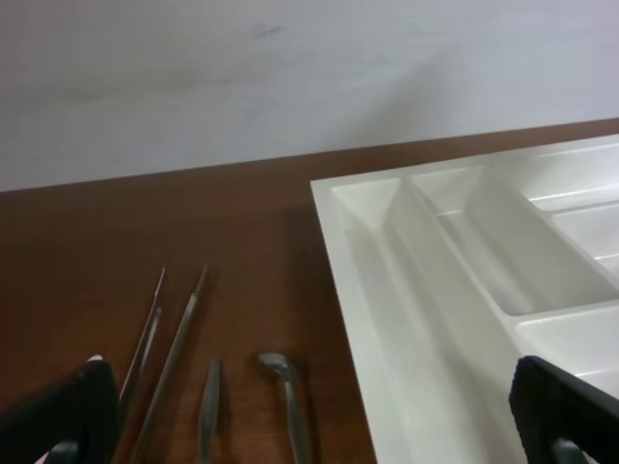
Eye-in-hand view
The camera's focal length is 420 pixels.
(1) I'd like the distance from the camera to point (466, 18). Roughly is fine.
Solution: 53 centimeters
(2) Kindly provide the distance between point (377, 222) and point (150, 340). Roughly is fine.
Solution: 24 centimeters
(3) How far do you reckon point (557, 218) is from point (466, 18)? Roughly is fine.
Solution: 33 centimeters
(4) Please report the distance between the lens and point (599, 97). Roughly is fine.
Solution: 58 centimeters
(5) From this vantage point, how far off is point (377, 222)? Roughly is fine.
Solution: 43 centimeters
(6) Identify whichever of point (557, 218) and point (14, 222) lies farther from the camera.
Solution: Point (14, 222)
